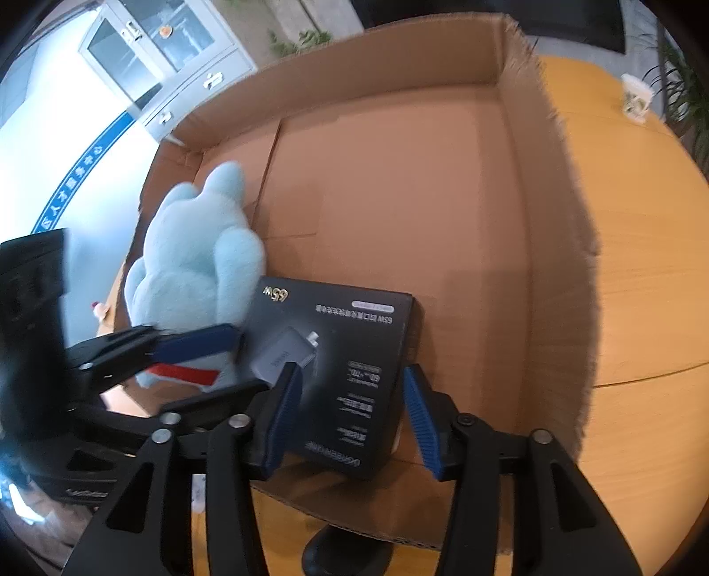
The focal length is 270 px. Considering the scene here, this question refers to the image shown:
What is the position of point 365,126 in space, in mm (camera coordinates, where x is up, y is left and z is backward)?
(156, -12, -225)

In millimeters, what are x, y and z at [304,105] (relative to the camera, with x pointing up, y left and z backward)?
(210, 55, -255)

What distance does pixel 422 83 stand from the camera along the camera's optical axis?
202 mm

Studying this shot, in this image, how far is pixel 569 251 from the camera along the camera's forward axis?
93 millimetres

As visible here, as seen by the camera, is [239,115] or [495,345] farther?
[239,115]

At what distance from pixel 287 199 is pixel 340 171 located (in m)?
0.058

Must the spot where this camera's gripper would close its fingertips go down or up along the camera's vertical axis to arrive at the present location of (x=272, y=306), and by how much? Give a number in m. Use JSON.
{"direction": "up", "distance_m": 0.027}

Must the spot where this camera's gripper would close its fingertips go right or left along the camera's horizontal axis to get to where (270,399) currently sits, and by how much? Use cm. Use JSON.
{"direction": "left", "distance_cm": 3.0}

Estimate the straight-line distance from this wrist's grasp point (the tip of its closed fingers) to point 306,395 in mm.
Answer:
35

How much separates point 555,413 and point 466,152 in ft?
0.619

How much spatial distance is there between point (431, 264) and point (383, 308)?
6.4 centimetres

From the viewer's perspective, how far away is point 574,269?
0.087 meters

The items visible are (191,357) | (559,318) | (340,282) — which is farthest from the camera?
(340,282)

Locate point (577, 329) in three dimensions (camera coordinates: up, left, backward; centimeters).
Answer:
(-1.6, -9.1, -8.2)

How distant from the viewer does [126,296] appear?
0.204 metres

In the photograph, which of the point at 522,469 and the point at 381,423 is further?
the point at 381,423

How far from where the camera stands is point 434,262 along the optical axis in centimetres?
17.8

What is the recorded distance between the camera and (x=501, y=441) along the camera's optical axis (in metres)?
0.067

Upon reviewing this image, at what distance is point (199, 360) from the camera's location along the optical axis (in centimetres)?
17.3

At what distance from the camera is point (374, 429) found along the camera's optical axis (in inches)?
4.81

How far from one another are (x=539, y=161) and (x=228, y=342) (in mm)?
226

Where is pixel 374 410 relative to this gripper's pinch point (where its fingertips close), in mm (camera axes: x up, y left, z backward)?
(-22, -10, 5)

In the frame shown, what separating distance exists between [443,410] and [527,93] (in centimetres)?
18.8

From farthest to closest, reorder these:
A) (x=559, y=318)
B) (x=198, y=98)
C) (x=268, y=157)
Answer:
(x=198, y=98) > (x=268, y=157) > (x=559, y=318)

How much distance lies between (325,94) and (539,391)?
318 mm

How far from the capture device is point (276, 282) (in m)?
0.168

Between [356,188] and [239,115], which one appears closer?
[356,188]
